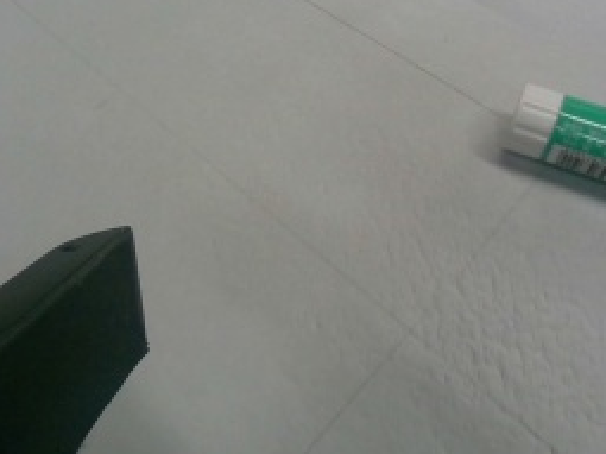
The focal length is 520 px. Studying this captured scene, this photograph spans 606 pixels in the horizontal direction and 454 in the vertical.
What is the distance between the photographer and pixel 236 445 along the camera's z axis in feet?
0.533

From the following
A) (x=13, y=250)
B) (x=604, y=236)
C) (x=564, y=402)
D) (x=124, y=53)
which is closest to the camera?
(x=564, y=402)

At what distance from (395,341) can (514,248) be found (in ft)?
0.177

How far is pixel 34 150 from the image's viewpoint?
222 millimetres

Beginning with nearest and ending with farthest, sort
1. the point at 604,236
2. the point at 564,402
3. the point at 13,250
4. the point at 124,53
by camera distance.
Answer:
the point at 564,402 < the point at 604,236 < the point at 13,250 < the point at 124,53

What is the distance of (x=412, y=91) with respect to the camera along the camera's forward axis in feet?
0.699

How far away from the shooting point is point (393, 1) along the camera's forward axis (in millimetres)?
237

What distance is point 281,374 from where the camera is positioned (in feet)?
0.557

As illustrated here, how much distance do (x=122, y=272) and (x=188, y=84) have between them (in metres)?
0.160

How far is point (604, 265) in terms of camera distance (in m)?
0.171

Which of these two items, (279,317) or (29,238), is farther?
(29,238)

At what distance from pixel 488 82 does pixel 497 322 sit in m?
0.103

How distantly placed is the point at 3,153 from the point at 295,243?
13.1 cm

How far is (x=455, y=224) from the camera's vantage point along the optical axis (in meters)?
0.184

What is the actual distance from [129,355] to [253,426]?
0.287 feet

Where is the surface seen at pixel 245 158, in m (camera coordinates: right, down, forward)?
(-0.022, -0.028, 0.208)

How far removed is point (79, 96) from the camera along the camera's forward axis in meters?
0.233

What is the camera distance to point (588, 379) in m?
0.156

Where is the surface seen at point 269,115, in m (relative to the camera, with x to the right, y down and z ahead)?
(-0.013, -0.047, 0.216)

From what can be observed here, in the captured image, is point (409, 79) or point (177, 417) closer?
point (177, 417)

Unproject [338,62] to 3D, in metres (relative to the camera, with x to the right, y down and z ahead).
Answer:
(0.016, -0.072, 0.224)

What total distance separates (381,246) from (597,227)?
78 mm

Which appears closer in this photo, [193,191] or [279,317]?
[279,317]
